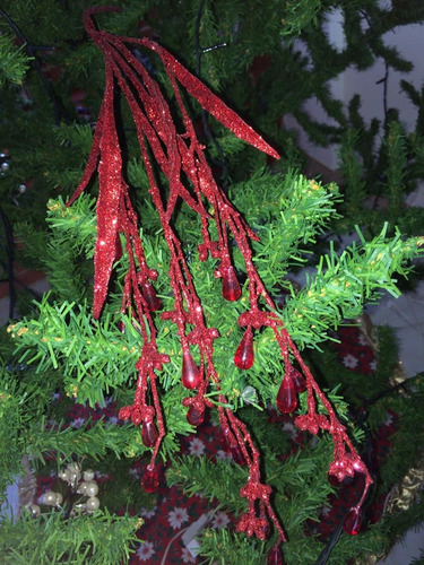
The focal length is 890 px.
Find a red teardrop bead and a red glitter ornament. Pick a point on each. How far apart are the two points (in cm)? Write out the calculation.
Red teardrop bead: pixel (244, 350), depth ≈ 45.4 cm
Red glitter ornament: pixel (184, 296), depth ≈ 48.3 cm
Offset across the image ≈ 4.2 cm
Depth offset = 48.3 − 45.4 = 2.9 cm
Total distance = √(offset across the image² + depth offset²) = √(4.2² + 2.9²) = 5.1 cm
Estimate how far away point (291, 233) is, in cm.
54.5
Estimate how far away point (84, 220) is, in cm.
56.6
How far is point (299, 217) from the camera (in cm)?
54.1
